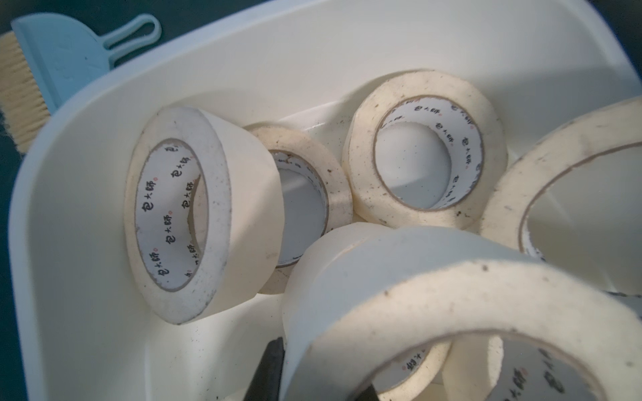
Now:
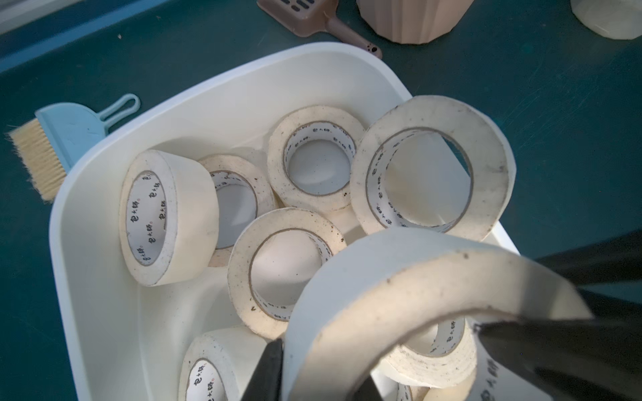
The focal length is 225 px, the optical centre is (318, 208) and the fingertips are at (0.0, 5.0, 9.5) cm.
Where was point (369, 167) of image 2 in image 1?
[543, 188]
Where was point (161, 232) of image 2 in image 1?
[183, 228]
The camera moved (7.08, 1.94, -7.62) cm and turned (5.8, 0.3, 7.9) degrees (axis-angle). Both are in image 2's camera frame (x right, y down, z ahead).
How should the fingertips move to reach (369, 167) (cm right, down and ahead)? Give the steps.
Same point in image 1: (543, 188)
Lens distortion: small
Corrected for the turn = (543, 188) rotated by (-5.8, -0.3, -7.9) degrees = (535, 181)
Disparity in x = 535 - 369 = 166 px
Pixels from centre = 535 - 318 = 217 px
Depth = (focal length * move right - pixels from centre * move ahead) / disparity = (225 * 7.08 - 217 * (-7.62)) / 166 = (1593 - (-1653.54)) / 166 = 3246.54 / 166 = 19.6 cm
Right of the camera: about 4.5 cm
Down from the camera: about -3.4 cm
From the fingertips = (right, down, depth) - fingertips = (4.5, -3.4, 19.6) - (0.0, 5.0, 9.5) = (4.5, -8.4, 10.1) cm
Would the fingertips close on that exact spot? no
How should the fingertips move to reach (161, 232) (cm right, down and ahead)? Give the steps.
Same point in image 1: (183, 228)
Lens distortion: small
Corrected for the turn = (183, 228) rotated by (-5.8, -0.3, -7.9) degrees = (185, 270)
Disparity in y = 270 - 232 = 38 px
Pixels from centre = 270 - 208 = 62 px
Depth = (focal length * move down - pixels from centre * move ahead) / disparity = (225 * 1.94 - 62 * (-7.62)) / 38 = (436.5 - (-472.44)) / 38 = 908.94 / 38 = 23.9 cm
Right of the camera: about -16.7 cm
Down from the camera: about 2.4 cm
From the fingertips = (right, down, depth) - fingertips = (-16.7, 2.4, 23.9) - (0.0, 5.0, 9.5) = (-16.7, -2.6, 14.4) cm
Would the fingertips close on that exact spot? no
